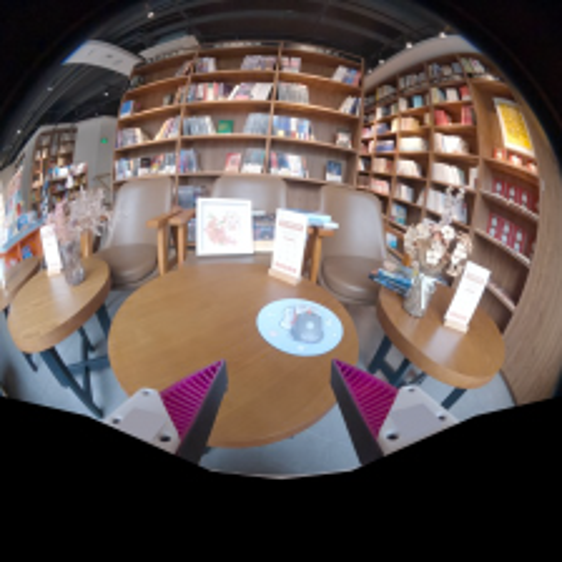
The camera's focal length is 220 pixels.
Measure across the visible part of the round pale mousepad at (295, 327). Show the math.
Actual size ≈ 19.7 cm
Opposite edges: (259, 327), (342, 327)
Apparent size = 342 - 259 = 83 px
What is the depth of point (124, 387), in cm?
26.9
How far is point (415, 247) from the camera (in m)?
0.499
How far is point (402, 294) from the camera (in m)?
0.695
